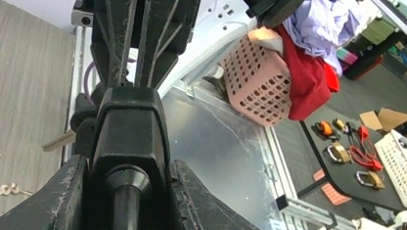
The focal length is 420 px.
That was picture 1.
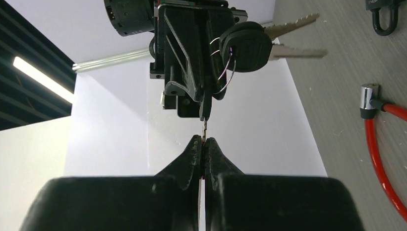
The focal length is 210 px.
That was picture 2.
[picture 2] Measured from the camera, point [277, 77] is 82.2 centimeters away.
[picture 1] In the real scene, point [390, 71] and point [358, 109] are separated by 181.0 centimeters, point to point.
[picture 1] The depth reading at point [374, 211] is 133.5 centimeters.
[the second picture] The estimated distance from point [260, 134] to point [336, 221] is 73.9 centimeters.
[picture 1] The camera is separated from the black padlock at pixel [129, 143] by 11.9 centimeters.
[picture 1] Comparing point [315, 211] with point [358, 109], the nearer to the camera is point [315, 211].
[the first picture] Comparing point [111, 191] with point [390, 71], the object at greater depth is point [390, 71].
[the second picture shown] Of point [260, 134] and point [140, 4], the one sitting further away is point [260, 134].
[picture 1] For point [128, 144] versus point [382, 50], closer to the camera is point [128, 144].
